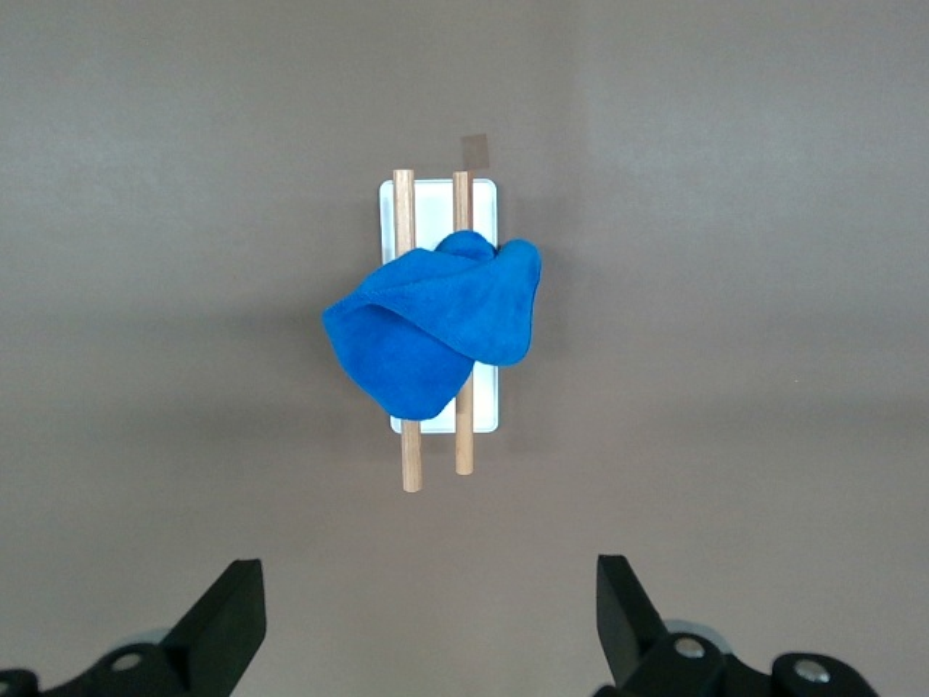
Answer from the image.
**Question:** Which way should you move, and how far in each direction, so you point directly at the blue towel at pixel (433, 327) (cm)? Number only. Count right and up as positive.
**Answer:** (-1.3, 6.2)

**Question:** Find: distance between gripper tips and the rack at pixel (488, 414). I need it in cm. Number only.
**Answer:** 38.7

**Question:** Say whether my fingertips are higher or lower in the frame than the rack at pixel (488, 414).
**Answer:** lower

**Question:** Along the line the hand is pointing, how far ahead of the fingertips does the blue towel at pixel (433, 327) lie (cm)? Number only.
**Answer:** 20.5

